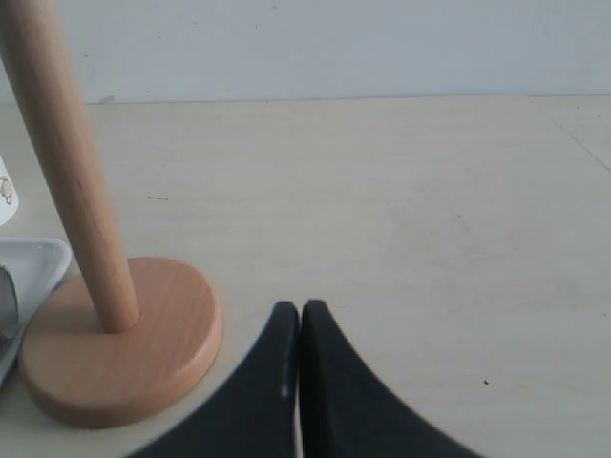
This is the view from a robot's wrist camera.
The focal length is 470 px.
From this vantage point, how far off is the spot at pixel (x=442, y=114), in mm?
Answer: It's 638 millimeters away.
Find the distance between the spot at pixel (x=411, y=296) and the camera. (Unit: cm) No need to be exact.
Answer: Around 36 centimeters.
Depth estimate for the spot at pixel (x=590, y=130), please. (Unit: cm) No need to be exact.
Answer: The depth is 59 centimeters.
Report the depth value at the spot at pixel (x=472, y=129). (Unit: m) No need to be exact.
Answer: Somewhere near 0.60 meters.
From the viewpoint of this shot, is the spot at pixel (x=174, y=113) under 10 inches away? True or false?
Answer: false
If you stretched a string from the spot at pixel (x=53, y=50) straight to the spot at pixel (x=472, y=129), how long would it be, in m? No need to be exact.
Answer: Around 0.51 meters, point to point.
